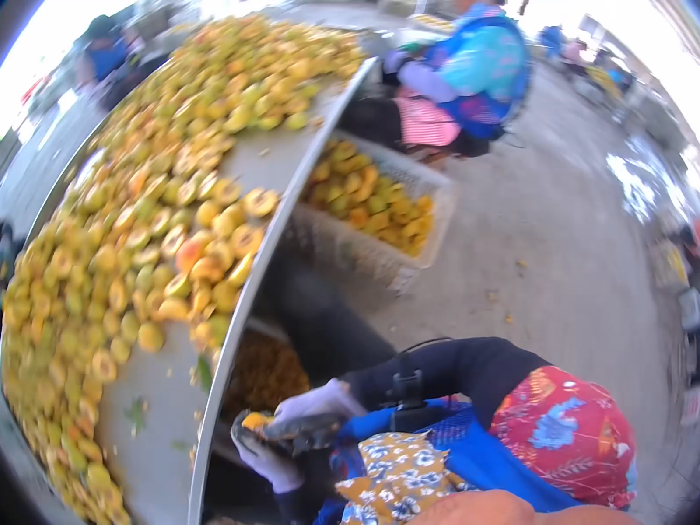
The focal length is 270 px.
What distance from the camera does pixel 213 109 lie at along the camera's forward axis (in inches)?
24.82

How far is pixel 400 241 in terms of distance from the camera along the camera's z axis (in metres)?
0.86

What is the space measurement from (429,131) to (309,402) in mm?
800

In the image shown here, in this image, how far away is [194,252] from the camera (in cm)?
45.9

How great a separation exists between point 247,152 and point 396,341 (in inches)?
28.48

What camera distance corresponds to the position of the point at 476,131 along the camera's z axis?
787 mm

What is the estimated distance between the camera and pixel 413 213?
2.991 feet

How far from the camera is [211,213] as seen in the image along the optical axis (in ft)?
1.73

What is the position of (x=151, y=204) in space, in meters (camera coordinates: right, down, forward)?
(-0.474, -0.136, 0.497)

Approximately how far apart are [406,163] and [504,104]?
16.80 inches

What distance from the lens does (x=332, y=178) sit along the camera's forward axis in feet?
2.69

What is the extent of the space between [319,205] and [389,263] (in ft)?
0.90

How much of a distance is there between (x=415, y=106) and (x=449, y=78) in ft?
0.51

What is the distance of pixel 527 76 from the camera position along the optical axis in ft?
1.81

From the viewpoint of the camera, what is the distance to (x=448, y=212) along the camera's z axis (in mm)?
767

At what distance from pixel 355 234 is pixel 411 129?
0.39 m

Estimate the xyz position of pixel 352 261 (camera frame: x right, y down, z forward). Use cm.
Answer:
(0.6, -0.2, 83.7)

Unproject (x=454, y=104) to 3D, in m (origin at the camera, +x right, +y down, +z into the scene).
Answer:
(0.320, -0.493, 0.685)
